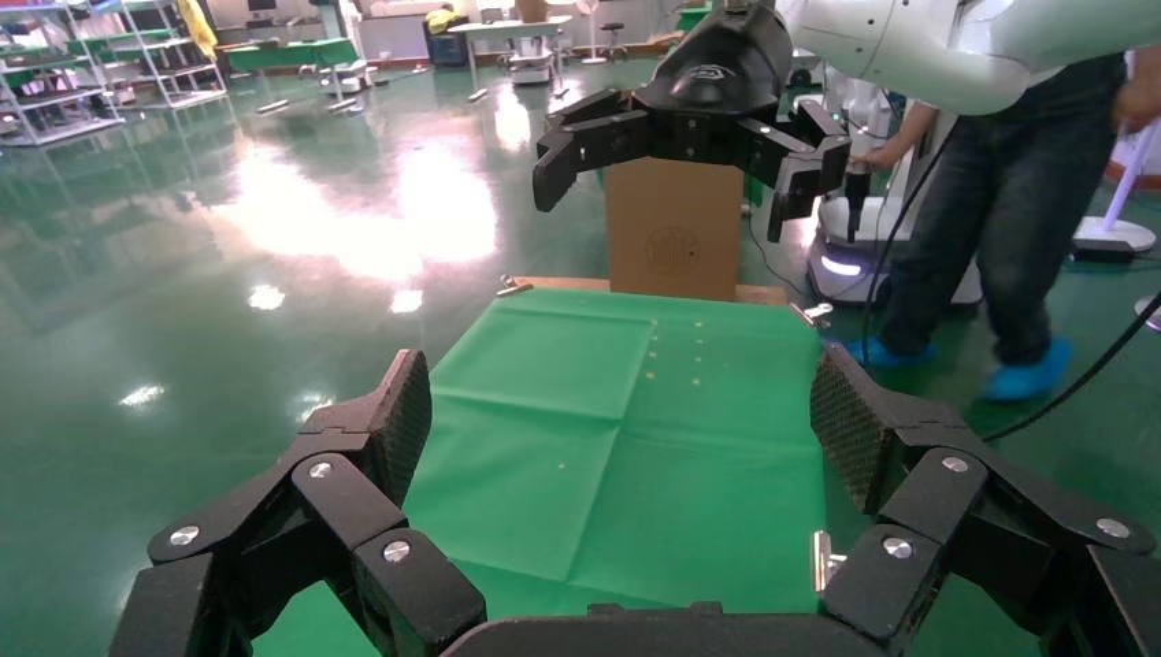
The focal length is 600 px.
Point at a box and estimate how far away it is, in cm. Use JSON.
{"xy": [671, 199], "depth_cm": 187.3}
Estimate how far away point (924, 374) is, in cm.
192.0
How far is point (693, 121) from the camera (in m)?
0.310
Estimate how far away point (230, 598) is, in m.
0.091
